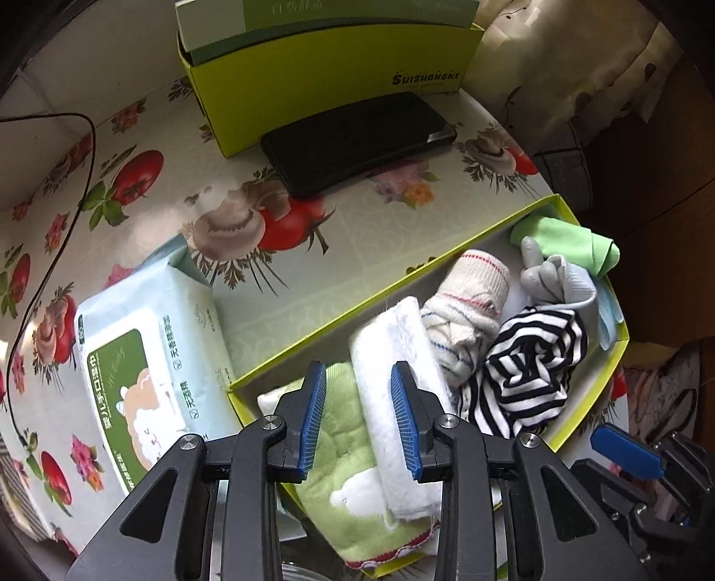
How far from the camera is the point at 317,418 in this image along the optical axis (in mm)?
96

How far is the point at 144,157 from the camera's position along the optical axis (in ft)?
0.616

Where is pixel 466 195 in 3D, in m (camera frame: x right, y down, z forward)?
(0.092, -0.086, 0.202)

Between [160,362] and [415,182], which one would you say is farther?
[415,182]

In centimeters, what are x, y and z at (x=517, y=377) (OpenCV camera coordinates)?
(8.6, 4.1, 12.5)

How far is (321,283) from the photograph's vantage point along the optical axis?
175 millimetres

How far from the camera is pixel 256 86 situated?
142 millimetres

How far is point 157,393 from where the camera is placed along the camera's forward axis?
91 millimetres

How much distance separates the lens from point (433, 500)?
3.69 inches

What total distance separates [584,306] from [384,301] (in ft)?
0.424

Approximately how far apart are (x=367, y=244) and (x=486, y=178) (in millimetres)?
133

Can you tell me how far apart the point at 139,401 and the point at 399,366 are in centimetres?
12.0

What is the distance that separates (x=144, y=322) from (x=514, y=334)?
192 millimetres

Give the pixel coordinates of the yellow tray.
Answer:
[594,384]

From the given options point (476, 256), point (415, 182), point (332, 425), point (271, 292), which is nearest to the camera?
point (332, 425)

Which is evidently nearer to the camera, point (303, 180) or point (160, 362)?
point (160, 362)

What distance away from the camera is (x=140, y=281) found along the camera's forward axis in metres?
0.107

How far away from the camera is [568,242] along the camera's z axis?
15.2cm
